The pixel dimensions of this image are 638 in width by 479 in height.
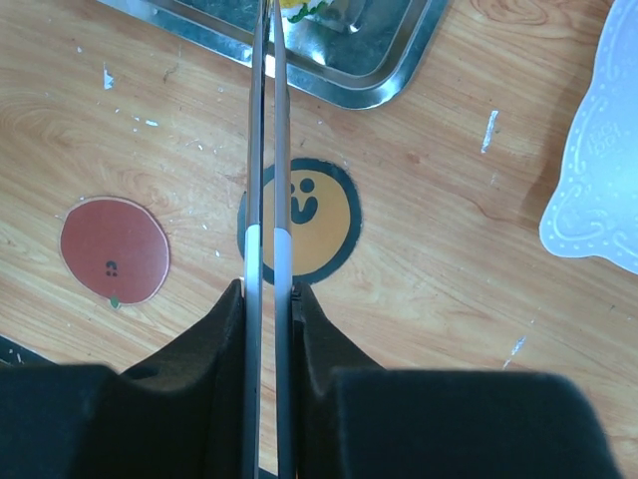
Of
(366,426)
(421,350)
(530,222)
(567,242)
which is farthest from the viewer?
(421,350)

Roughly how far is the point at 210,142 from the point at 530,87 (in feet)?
0.664

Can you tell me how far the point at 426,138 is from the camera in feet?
0.897

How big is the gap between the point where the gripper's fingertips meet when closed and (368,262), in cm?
15.2

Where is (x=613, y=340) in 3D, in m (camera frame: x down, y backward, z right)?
(0.066, -0.289, 0.190)

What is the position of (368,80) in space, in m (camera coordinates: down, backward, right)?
(-0.097, -0.264, 0.030)

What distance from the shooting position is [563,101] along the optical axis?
26.2 cm

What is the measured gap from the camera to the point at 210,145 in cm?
28.6

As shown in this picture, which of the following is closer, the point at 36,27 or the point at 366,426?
the point at 366,426

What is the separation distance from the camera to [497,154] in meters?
0.272

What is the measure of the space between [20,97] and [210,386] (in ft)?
1.075

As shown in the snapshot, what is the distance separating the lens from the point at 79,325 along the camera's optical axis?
1.064 ft

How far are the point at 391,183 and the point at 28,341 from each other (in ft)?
1.021

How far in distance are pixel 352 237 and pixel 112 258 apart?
178mm

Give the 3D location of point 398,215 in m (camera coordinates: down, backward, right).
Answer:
(-0.016, -0.285, 0.051)

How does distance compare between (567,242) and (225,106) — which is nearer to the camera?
(567,242)

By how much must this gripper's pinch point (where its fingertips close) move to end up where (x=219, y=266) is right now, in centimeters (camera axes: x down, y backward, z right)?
(0.1, -15.5, -5.5)

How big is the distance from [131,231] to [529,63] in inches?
11.12

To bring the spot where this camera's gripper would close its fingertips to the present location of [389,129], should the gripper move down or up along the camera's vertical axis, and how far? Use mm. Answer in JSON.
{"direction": "up", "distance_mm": 88}

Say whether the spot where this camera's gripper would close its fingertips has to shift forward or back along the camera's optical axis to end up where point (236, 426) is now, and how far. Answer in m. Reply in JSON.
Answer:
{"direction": "back", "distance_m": 0.061}

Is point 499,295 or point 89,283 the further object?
point 89,283

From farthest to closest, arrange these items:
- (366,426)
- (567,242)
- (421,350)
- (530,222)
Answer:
1. (421,350)
2. (530,222)
3. (567,242)
4. (366,426)

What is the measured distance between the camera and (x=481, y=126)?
26.9 centimetres

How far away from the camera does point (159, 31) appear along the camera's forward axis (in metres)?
0.274

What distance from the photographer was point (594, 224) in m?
0.260

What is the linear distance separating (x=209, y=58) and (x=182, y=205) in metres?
0.100

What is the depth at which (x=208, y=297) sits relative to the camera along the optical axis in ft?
1.014
